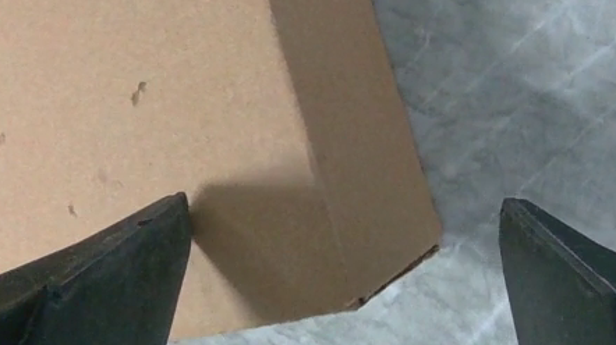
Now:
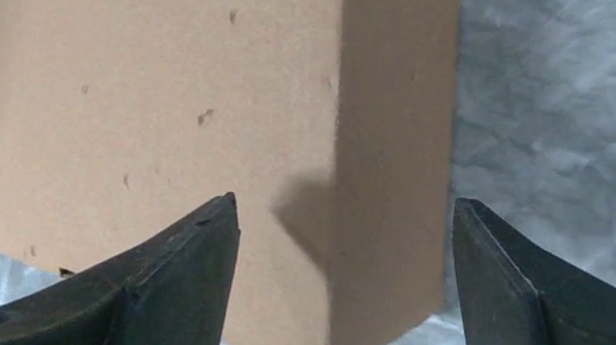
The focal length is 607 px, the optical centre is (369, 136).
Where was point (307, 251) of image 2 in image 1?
moved
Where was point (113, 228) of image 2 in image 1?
out of view
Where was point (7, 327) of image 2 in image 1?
on the gripper
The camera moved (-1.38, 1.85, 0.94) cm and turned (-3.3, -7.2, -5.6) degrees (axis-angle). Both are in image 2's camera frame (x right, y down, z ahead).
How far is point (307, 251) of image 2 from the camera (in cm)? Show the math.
Match in image 1: it moved, so can't triangulate
Estimated depth ≈ 15.4 cm
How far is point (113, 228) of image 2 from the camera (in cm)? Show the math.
Match in image 1: out of view, so can't triangulate
Estimated depth ≈ 19.7 cm
